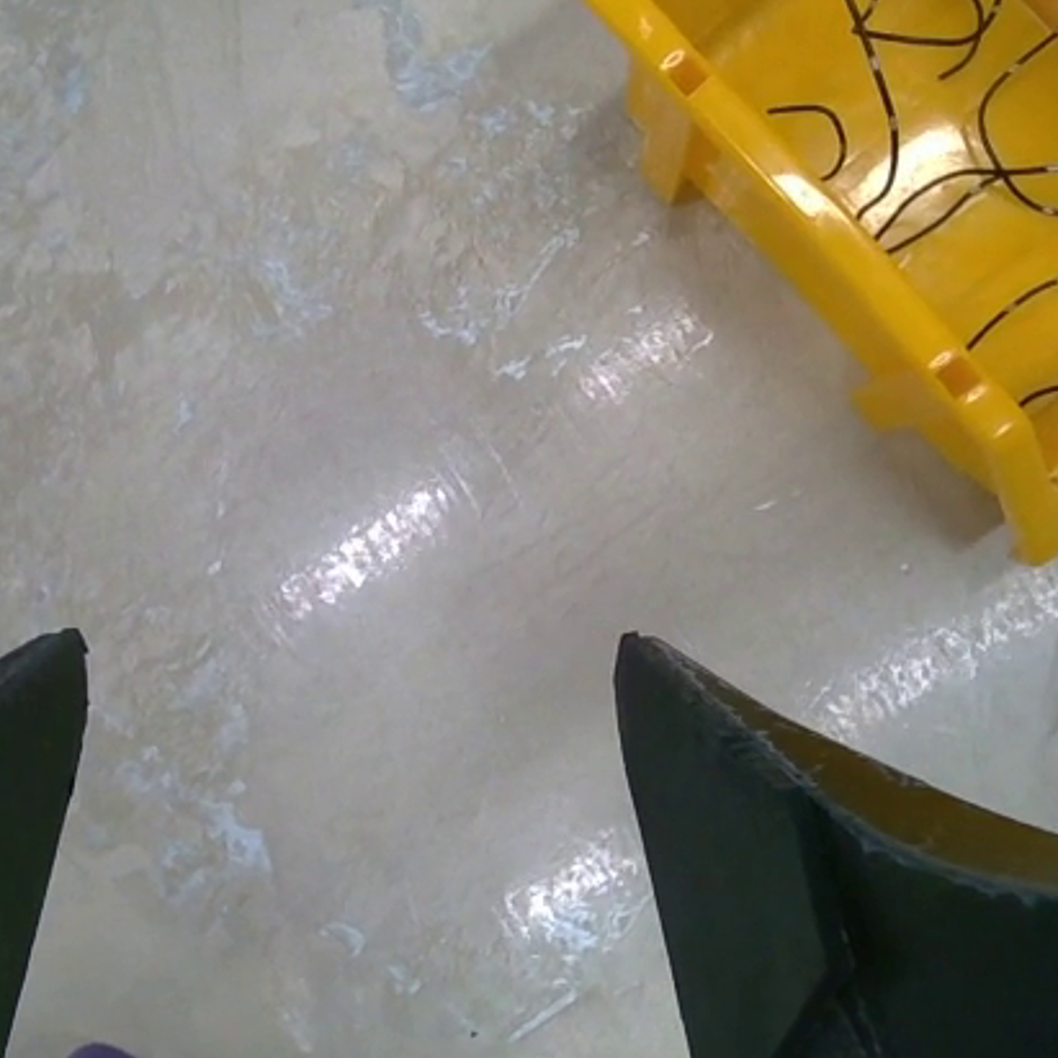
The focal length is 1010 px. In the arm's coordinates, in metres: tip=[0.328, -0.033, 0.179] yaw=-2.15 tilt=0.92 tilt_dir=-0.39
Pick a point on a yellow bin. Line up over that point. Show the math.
Yellow bin: pixel (933, 73)
Going straight down, the gripper lands at: (494, 601)
Error right in the image: about 0.128 m
Error up in the image: about 0.152 m
Image right, in the arm's axes = (cos(yaw), sin(yaw)) = (cos(-2.15), sin(-2.15)) = (-0.547, -0.837)
Image up, in the arm's axes = (-sin(yaw), cos(yaw)) = (0.837, -0.547)
Move = error right * image right + error up * image up = 0.128 * (-0.547, -0.837) + 0.152 * (0.837, -0.547) = (0.057, -0.190) m
Target = tip + move = (0.328, -0.033) + (0.057, -0.190) = (0.385, -0.223) m
Length of the move = sqrt(0.057^2 + (-0.190)^2) = 0.198 m
Lined up to begin with (within 0.02 m)? 0.198 >= 0.02, so no
